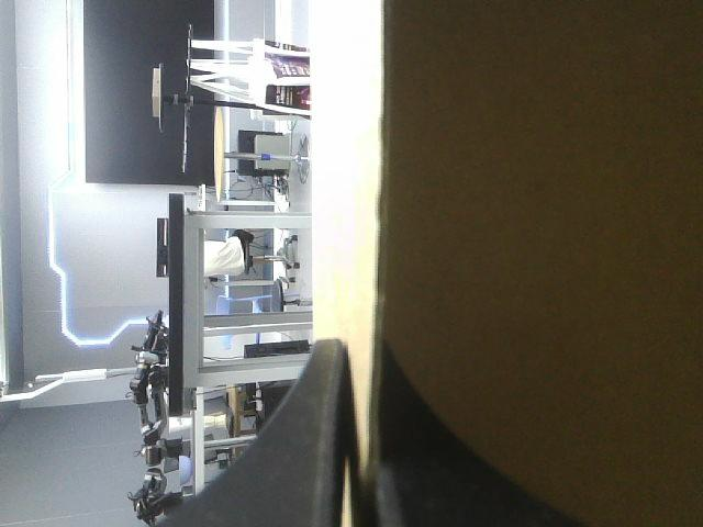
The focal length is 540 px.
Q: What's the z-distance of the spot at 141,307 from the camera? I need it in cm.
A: I'd say 439.4 cm.
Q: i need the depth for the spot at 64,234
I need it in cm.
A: About 416.7 cm from the camera.
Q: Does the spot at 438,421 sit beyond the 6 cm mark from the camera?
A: yes
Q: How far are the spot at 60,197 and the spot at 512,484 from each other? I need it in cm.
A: 458.9 cm or so.
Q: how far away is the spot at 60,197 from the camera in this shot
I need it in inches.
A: Depth: 161.5 in.
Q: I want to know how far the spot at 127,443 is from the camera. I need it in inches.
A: The depth is 161.5 in.
